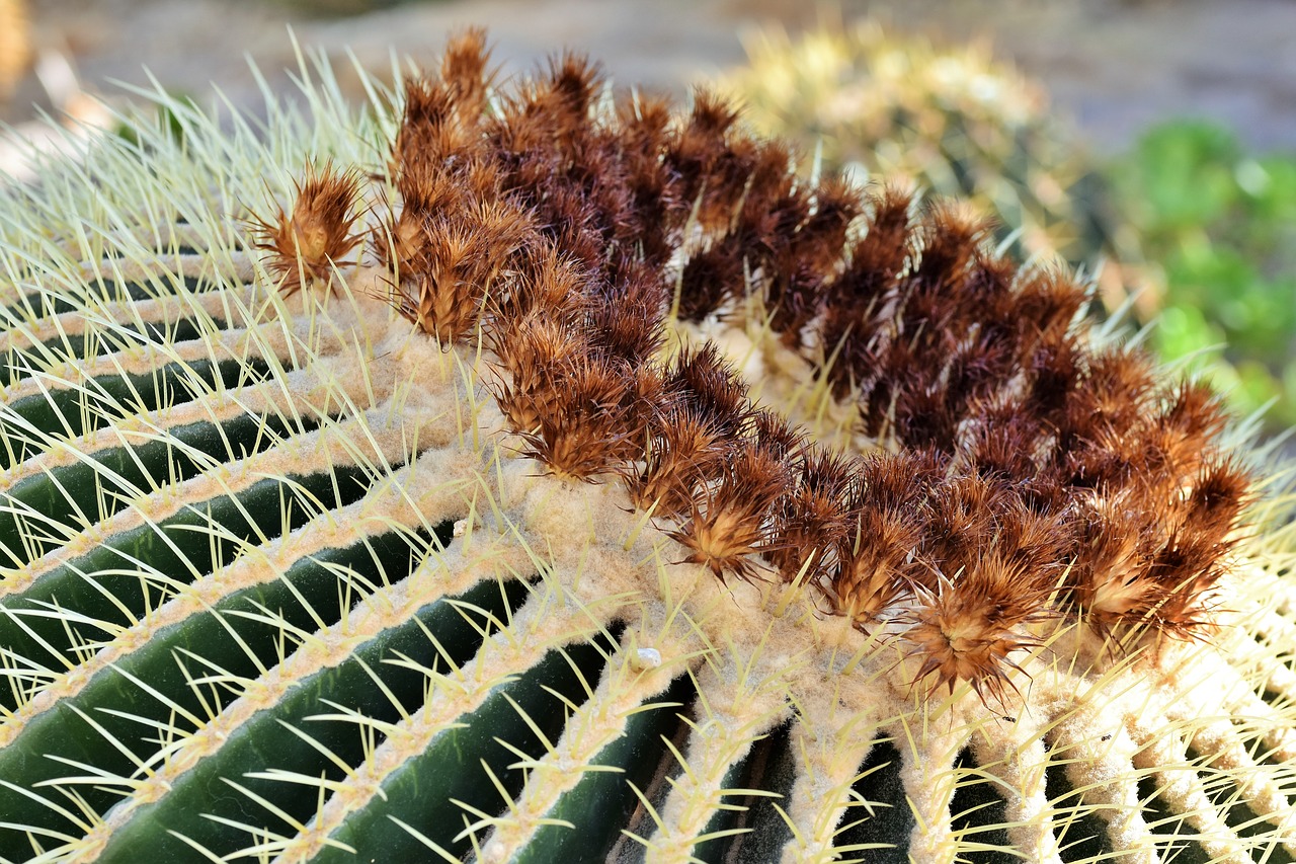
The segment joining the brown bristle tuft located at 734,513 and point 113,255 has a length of 19.5 cm.
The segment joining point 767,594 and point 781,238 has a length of 14.8 cm.
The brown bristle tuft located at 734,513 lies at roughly 40.3 cm from the camera.
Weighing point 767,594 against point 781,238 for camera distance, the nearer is point 767,594.
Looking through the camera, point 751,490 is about 40.5 cm away.
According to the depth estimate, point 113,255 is 47.4 cm from the camera.
